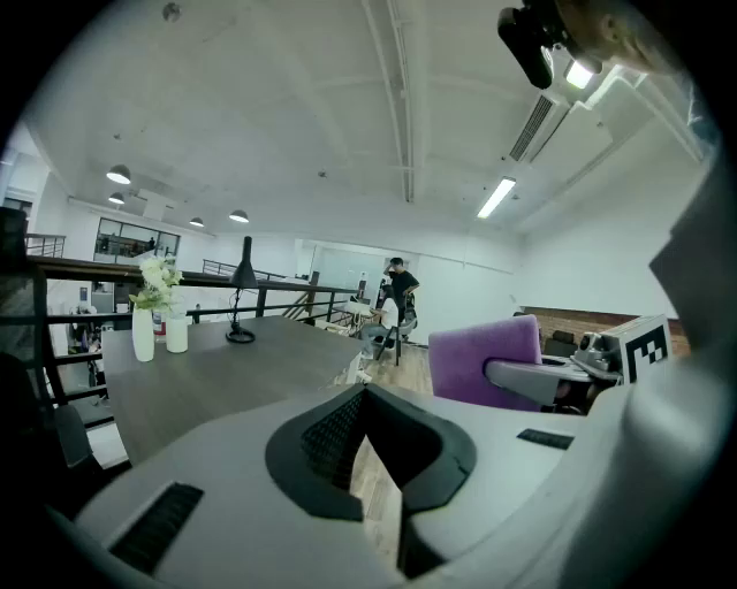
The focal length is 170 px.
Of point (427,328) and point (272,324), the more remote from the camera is point (427,328).
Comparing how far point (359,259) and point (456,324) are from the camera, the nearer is point (456,324).
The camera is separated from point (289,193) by 428 centimeters.
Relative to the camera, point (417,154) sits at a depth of 222 centimeters.
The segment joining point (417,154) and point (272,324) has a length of 300 centimeters.
